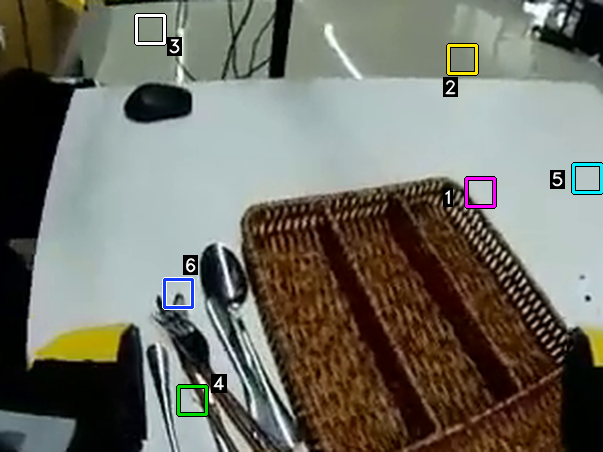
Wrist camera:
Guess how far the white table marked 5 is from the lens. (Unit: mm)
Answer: It's 609 mm away.
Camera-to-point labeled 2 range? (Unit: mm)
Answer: That's 2755 mm.
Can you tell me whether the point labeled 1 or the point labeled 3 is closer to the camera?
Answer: The point labeled 1, by the look of it.
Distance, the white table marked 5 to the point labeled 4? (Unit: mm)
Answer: roughly 677 mm
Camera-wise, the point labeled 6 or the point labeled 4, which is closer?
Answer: It looks like the point labeled 4 is nearer.
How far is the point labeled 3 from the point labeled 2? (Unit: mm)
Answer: Just about 2204 mm.
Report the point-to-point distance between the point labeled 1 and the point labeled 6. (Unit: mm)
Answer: ~406 mm
